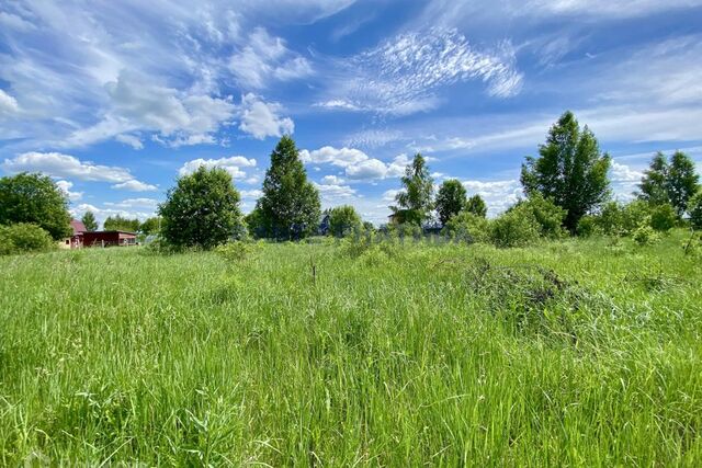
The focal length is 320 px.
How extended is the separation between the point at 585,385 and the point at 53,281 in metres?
7.53

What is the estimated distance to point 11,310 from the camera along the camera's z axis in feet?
11.9

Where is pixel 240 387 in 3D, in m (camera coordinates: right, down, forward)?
(-0.79, 1.10, 2.28)

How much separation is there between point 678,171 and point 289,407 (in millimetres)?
54376

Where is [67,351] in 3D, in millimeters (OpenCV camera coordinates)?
(-2593, 1073, 2910)

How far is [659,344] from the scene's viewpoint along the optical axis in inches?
104

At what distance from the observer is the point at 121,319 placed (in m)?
3.67

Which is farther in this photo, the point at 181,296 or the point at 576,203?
the point at 576,203

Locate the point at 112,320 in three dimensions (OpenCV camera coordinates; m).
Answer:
(-2.78, 1.01, 3.71)

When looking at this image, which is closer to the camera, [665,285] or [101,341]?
[101,341]

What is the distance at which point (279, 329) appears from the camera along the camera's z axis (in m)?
3.52

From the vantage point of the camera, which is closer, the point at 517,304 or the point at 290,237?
the point at 517,304

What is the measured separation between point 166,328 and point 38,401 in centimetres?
154

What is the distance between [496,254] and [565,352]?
7422 millimetres

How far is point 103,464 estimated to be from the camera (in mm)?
1468

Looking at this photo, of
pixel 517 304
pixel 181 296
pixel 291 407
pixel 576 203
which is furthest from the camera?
pixel 576 203

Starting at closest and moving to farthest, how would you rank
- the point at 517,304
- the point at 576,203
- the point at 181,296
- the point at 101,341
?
the point at 101,341
the point at 517,304
the point at 181,296
the point at 576,203

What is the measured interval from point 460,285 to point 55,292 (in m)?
5.90

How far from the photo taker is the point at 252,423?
204 cm

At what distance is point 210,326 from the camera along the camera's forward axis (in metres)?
3.49

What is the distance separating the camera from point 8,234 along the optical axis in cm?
2109

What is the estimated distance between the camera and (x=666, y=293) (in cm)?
407

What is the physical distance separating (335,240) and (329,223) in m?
34.6
